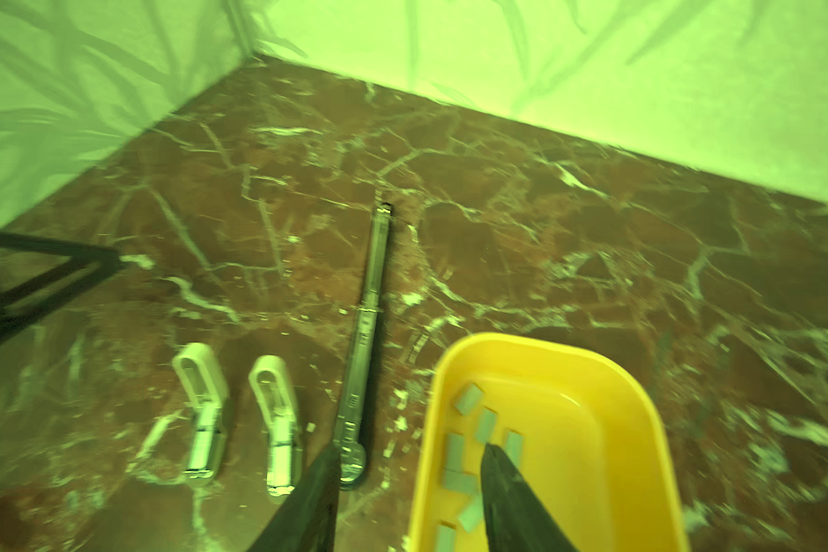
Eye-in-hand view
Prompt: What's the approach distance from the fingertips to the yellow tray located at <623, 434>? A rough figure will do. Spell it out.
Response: four inches

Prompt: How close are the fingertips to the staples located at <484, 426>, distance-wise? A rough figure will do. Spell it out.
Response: eight inches

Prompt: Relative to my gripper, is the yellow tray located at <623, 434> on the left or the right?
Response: right

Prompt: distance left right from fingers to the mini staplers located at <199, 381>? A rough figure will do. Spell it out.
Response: left: seven inches

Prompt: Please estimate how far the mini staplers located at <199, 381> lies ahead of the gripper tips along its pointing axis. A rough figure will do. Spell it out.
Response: six inches

